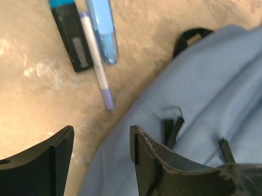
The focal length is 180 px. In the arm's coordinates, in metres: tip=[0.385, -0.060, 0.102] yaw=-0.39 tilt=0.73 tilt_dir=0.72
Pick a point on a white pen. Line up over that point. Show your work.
White pen: pixel (96, 61)
Going straight down, the gripper lands at: (82, 106)
Offset right in the picture ~ 0.017 m
Offset up in the picture ~ 0.058 m
Picture right, in the arm's axes = (cos(yaw), sin(yaw)) = (cos(-0.39), sin(-0.39)) = (0.925, -0.380)
Picture up, in the arm's axes = (-sin(yaw), cos(yaw)) = (0.380, 0.925)
Move = offset right * picture right + offset up * picture up = 0.017 * (0.925, -0.380) + 0.058 * (0.380, 0.925) = (0.038, 0.047) m
Target = tip + move = (0.385, -0.060) + (0.038, 0.047) = (0.423, -0.013) m
Length of the move = sqrt(0.038**2 + 0.047**2) = 0.060 m
Lined up to begin with (within 0.02 m)? 0.060 >= 0.02, so no
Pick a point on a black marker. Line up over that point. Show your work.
Black marker: pixel (72, 41)
Going straight down, the gripper lands at: (82, 106)
Offset right in the picture ~ -0.012 m
Offset up in the picture ~ 0.079 m
Picture right, in the arm's axes = (cos(yaw), sin(yaw)) = (cos(-0.39), sin(-0.39)) = (0.925, -0.380)
Picture up, in the arm's axes = (-sin(yaw), cos(yaw)) = (0.380, 0.925)
Move = offset right * picture right + offset up * picture up = -0.012 * (0.925, -0.380) + 0.079 * (0.380, 0.925) = (0.019, 0.078) m
Target = tip + move = (0.385, -0.060) + (0.019, 0.078) = (0.404, 0.018) m
Length of the move = sqrt(0.019**2 + 0.078**2) = 0.080 m
Lined up to begin with (within 0.02 m)? 0.080 >= 0.02, so no
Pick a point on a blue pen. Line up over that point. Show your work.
Blue pen: pixel (103, 28)
Going straight down, the gripper lands at: (82, 106)
Offset right in the picture ~ 0.023 m
Offset up in the picture ~ 0.095 m
Picture right, in the arm's axes = (cos(yaw), sin(yaw)) = (cos(-0.39), sin(-0.39)) = (0.925, -0.380)
Picture up, in the arm's axes = (-sin(yaw), cos(yaw)) = (0.380, 0.925)
Move = offset right * picture right + offset up * picture up = 0.023 * (0.925, -0.380) + 0.095 * (0.380, 0.925) = (0.057, 0.079) m
Target = tip + move = (0.385, -0.060) + (0.057, 0.079) = (0.442, 0.019) m
Length of the move = sqrt(0.057**2 + 0.079**2) = 0.097 m
Lined up to begin with (within 0.02 m)? 0.097 >= 0.02, so no
